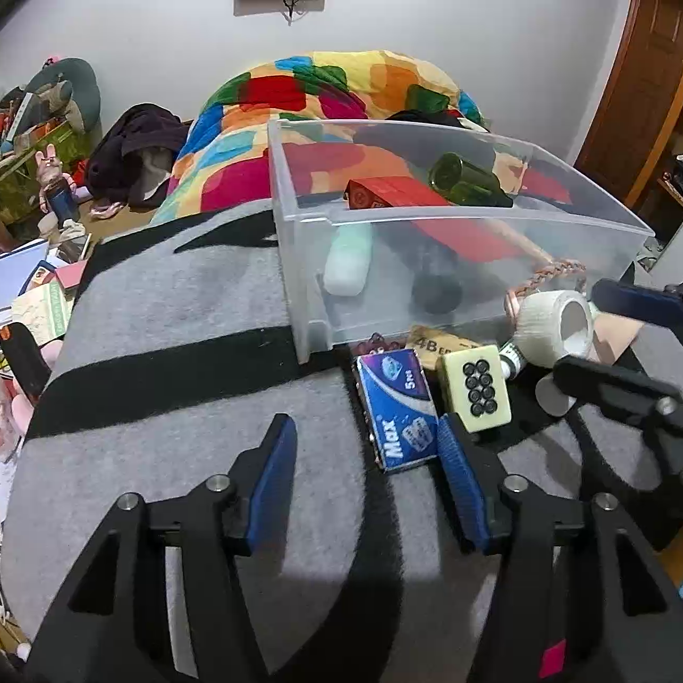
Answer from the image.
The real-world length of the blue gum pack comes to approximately 0.05 m.
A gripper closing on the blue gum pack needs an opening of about 0.03 m.
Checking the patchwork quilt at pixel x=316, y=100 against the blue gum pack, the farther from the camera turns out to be the patchwork quilt.
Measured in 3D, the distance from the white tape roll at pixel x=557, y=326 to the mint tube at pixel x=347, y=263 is 0.10 m.
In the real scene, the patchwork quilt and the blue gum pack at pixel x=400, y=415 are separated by 0.77 m, point to point.
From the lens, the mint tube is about 0.12 m away.
